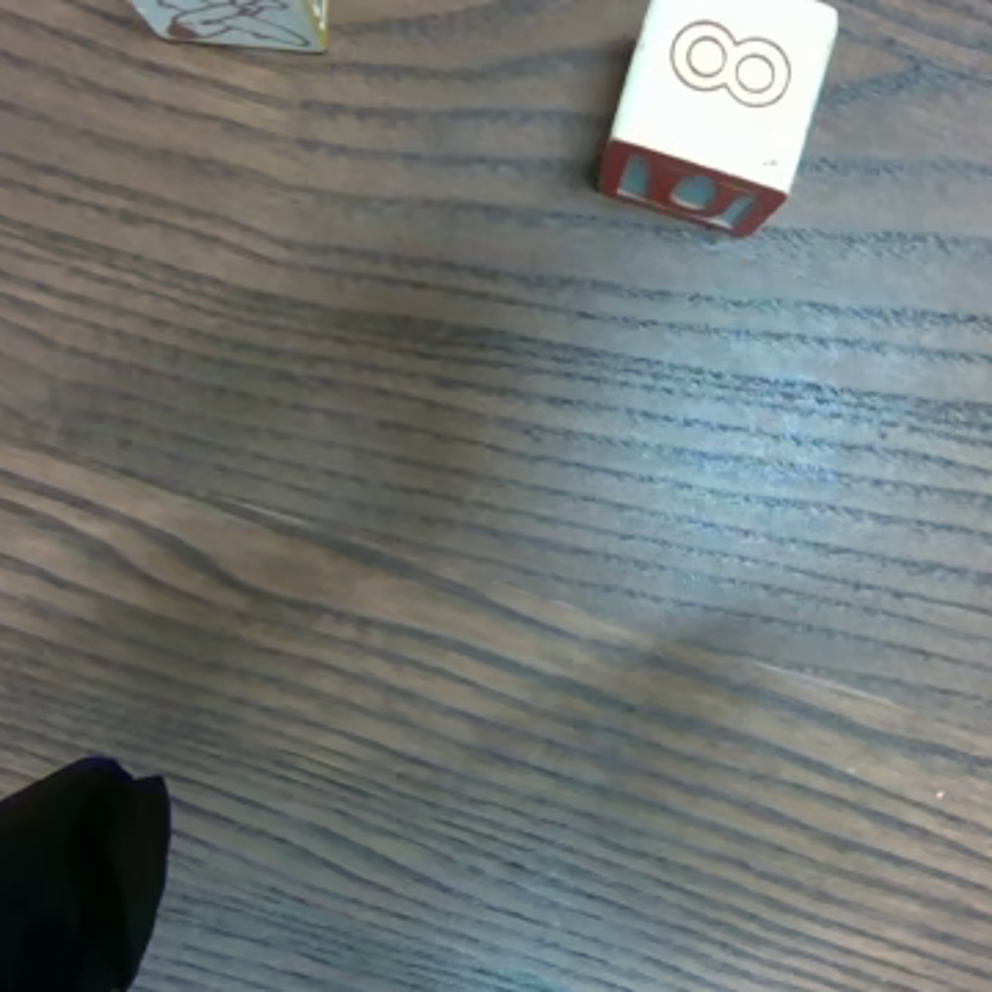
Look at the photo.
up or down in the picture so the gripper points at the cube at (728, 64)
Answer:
up
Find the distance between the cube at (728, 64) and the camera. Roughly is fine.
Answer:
roughly 139 mm
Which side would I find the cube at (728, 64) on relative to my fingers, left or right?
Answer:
right
